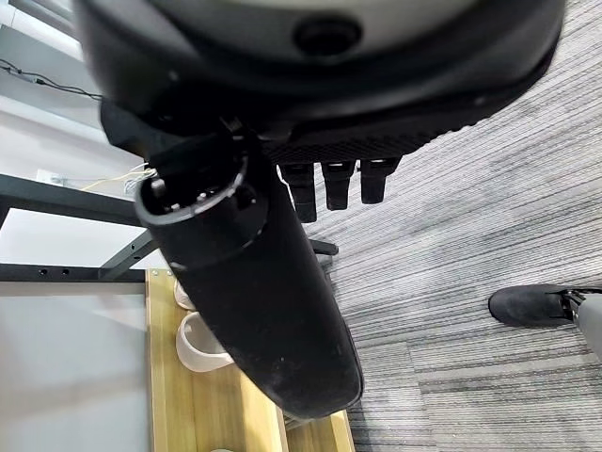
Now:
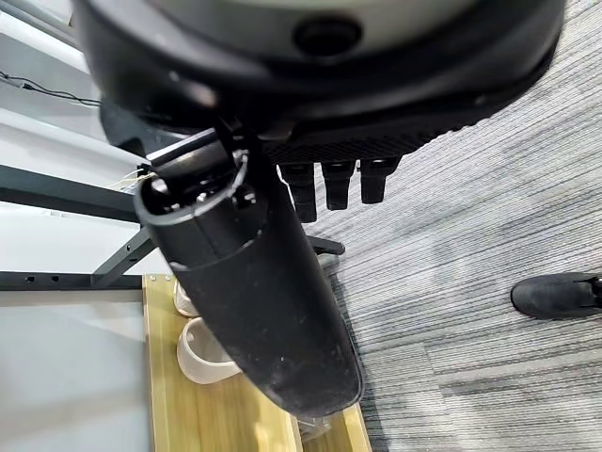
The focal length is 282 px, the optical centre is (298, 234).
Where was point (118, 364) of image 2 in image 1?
[122, 352]
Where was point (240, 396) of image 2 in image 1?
[231, 385]
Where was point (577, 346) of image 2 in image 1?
[546, 352]
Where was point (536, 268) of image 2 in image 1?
[514, 278]
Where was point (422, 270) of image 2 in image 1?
[409, 274]
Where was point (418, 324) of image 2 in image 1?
[402, 324]
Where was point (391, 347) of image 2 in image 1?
[377, 345]
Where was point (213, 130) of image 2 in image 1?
on the gripper
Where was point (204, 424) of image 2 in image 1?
[198, 408]
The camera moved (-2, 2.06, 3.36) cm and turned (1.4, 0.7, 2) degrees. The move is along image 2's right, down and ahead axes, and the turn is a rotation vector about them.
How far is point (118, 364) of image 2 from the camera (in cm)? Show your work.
Match in image 1: (122, 352)
Lens distortion: small
Without the rotation = (122, 352) rotated by (-1.4, -0.7, -2) degrees = (120, 367)
Shift in y = 367 - 364 = 3 px, too small to triangulate
Depth: about 49.1 cm
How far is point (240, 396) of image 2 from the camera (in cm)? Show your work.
Match in image 1: (231, 385)
Lens distortion: small
Without the rotation = (231, 385) rotated by (-1.4, -0.7, -2) degrees = (232, 397)
Shift in x = 232 - 240 = -8 px, too small to triangulate
Depth: about 43.3 cm
